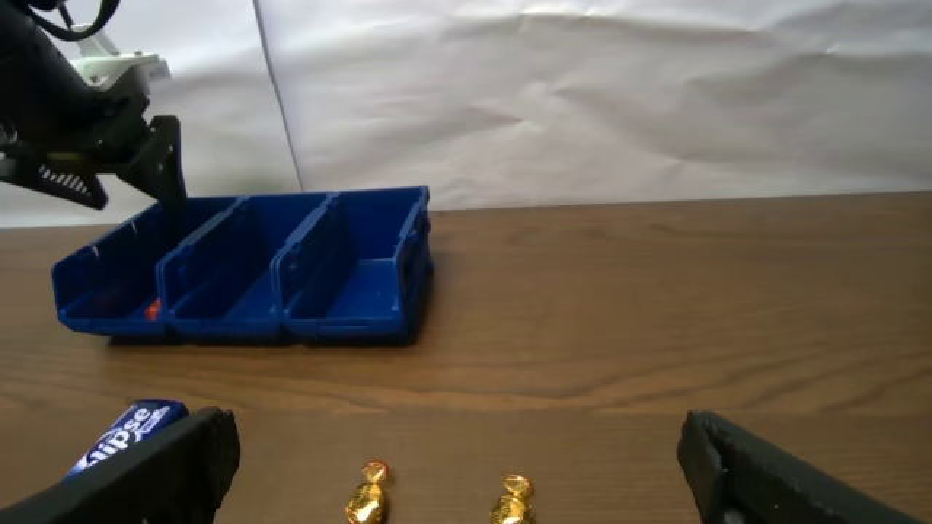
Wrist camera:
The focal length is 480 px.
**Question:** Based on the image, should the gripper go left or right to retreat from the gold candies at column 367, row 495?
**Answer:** right

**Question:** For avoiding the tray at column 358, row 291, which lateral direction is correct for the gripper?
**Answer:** right

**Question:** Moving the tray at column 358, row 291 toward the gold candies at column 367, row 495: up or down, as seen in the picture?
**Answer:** down

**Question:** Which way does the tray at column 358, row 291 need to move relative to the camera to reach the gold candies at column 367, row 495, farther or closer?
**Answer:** closer

